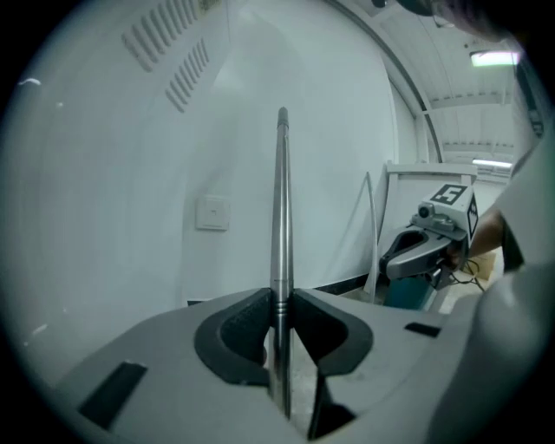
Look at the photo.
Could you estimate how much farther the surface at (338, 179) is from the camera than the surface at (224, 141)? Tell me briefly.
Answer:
180 millimeters, approximately.
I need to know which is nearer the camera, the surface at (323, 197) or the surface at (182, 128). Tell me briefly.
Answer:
Looks like the surface at (182, 128).
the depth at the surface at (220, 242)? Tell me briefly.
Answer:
355 millimeters or so.
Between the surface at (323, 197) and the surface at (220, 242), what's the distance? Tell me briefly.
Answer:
Somewhere around 380 millimeters.
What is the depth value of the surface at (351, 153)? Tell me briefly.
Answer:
495 millimeters.
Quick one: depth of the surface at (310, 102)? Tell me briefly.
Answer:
The camera is 378 millimeters from the surface at (310, 102).
